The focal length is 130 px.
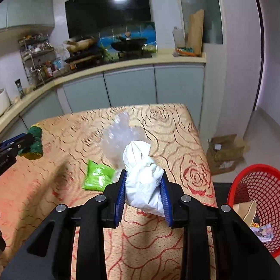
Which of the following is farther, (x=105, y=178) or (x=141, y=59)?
(x=141, y=59)

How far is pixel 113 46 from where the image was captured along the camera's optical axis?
2.880ft

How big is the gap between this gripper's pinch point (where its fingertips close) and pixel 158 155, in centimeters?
13.3

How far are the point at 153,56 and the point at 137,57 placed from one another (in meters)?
0.121

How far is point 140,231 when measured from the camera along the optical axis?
0.152 m

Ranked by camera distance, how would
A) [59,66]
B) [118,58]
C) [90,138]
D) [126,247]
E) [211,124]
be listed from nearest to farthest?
[126,247]
[90,138]
[211,124]
[118,58]
[59,66]

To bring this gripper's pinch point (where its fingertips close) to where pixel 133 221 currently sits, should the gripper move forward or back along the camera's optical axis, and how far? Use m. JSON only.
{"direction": "forward", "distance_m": 0.036}

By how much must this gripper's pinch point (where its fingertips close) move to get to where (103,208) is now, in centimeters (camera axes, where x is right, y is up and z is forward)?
(-2.6, -0.3, -5.8)

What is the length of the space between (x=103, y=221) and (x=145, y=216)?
0.420ft

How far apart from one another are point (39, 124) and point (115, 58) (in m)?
0.864

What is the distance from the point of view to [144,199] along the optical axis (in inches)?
3.60

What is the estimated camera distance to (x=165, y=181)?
0.097m

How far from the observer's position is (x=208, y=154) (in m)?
0.911

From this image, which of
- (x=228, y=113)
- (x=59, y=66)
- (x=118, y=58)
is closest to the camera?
(x=228, y=113)

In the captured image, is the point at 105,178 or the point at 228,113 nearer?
the point at 105,178

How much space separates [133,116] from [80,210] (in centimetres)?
33.7

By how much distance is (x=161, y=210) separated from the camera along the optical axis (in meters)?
0.094

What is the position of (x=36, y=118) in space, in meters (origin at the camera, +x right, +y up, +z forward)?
(-0.686, 0.144, 0.675)

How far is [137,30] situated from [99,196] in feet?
4.891

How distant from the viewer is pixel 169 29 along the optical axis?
0.995m

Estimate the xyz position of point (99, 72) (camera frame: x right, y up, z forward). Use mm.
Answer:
(-293, 484, 831)

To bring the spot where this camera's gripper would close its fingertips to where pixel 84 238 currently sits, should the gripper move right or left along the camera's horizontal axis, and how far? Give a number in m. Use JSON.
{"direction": "left", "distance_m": 0.030}

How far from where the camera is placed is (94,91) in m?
0.917

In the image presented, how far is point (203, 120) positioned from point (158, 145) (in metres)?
0.906

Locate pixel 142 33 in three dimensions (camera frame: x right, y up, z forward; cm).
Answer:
(1.9, 109.2, 104.0)

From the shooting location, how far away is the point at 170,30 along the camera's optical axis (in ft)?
3.281

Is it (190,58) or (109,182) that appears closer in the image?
(109,182)
